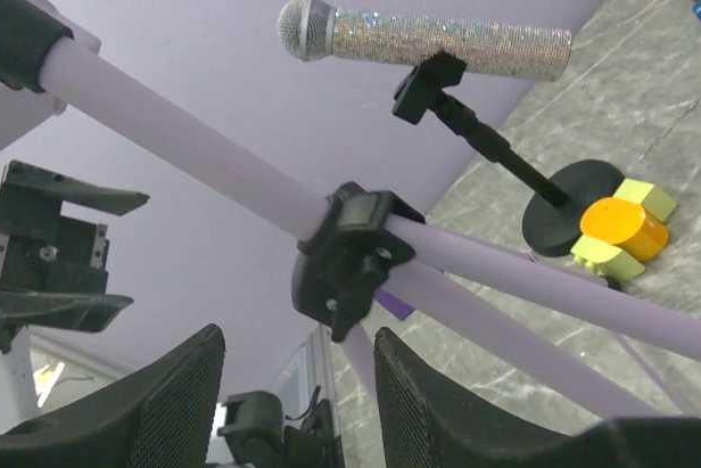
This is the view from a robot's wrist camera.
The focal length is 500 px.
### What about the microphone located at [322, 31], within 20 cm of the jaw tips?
no

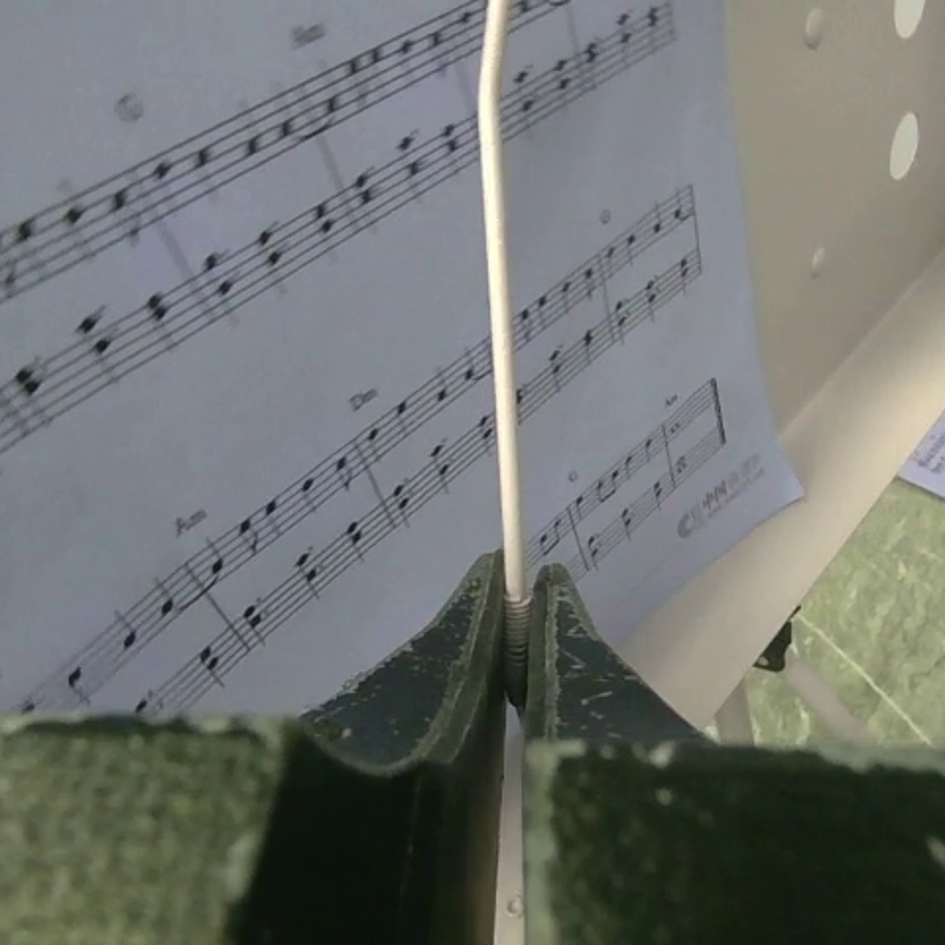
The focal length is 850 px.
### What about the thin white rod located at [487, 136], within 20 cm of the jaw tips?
yes

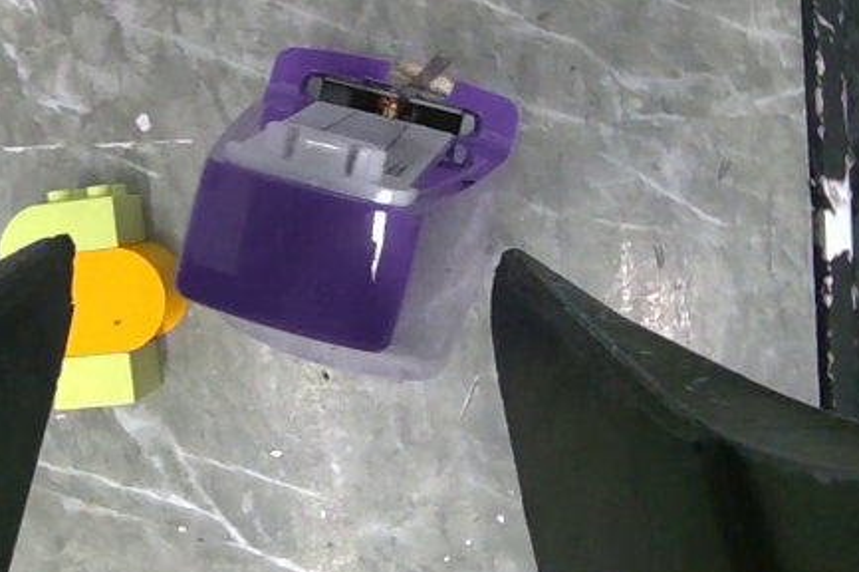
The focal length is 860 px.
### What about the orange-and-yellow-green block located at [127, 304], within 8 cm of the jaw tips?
no

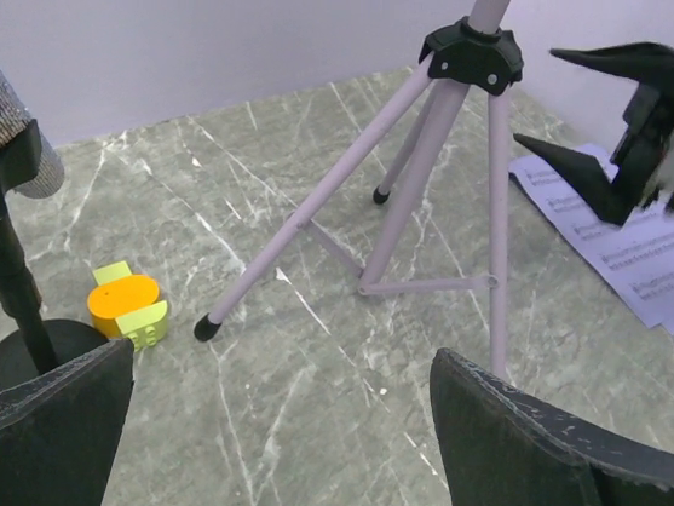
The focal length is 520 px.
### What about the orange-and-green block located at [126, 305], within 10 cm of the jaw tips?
no

